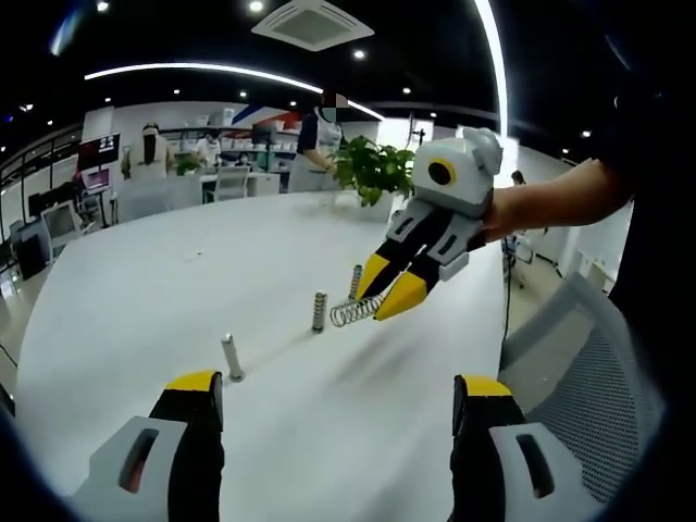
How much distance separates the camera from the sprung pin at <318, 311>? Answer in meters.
0.274 m
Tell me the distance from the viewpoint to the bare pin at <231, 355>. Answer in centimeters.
18.2 cm
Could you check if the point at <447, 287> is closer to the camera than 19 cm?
No
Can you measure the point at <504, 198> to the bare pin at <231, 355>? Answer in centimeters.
31.9 cm
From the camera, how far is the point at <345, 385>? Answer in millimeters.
213 mm
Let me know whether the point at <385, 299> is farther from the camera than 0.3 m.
No
